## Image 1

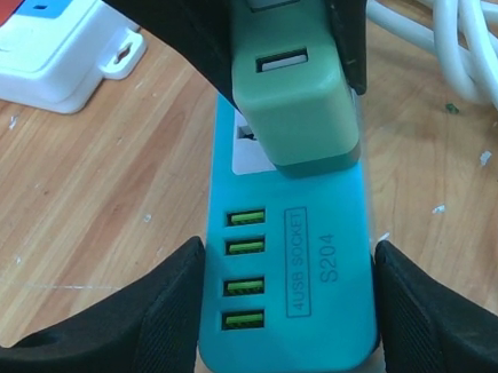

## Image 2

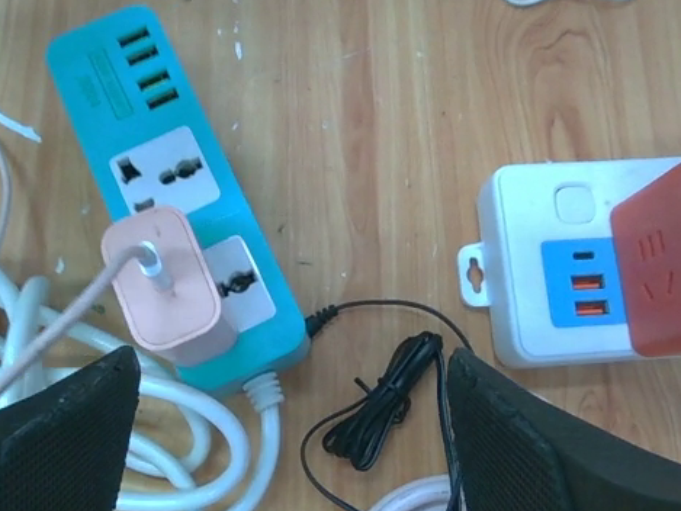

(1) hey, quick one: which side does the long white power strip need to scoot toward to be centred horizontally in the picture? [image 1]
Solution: right
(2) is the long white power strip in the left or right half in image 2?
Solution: right
